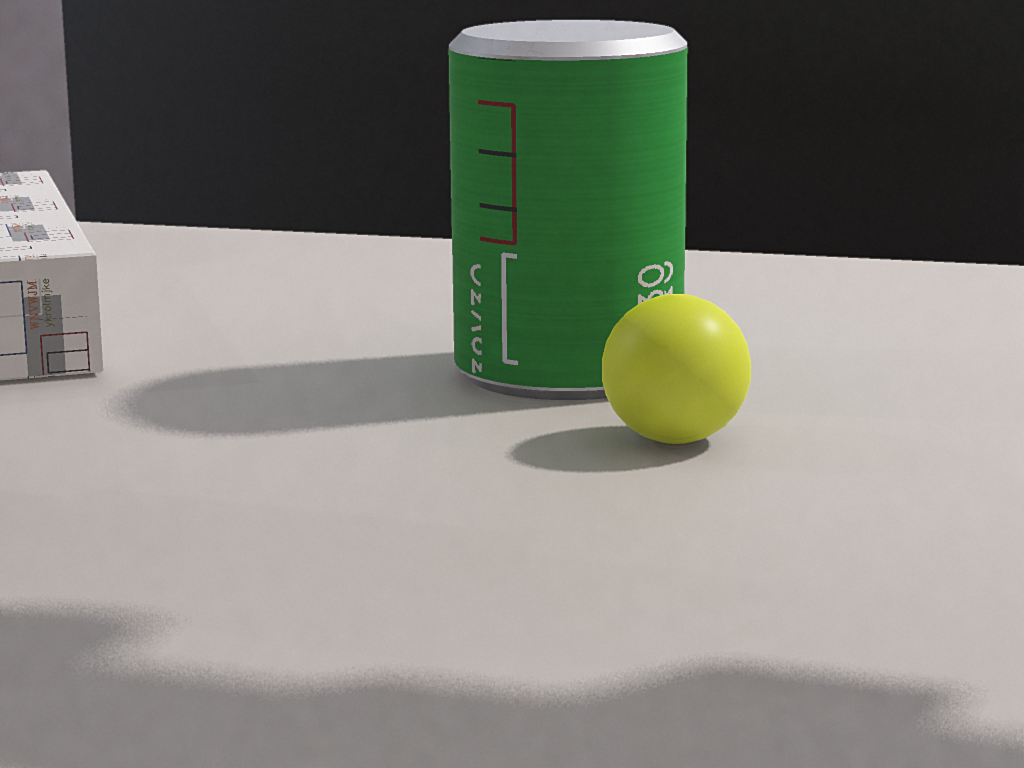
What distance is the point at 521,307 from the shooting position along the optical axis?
25.71 inches

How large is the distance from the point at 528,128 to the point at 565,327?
0.062m

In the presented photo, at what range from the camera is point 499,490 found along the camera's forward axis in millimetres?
575

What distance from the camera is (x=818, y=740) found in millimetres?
421

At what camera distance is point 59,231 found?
0.719m

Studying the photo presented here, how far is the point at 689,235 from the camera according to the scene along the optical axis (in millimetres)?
1214

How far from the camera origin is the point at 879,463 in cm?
59.5

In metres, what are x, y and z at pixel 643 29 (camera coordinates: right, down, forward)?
(0.041, -0.110, 0.665)

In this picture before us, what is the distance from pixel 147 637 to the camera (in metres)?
0.476

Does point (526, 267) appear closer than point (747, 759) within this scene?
No

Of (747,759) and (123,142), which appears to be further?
(123,142)

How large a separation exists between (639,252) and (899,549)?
159 mm

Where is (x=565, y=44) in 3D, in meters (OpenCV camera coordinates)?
(0.016, -0.100, 0.632)

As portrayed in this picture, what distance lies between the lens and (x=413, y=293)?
2.651ft

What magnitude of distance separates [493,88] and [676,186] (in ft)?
0.216

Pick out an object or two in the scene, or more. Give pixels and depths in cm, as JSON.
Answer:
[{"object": "ball", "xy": [676, 368], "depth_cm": 59.2}]

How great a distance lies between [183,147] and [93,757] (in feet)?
2.964

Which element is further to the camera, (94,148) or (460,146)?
(94,148)
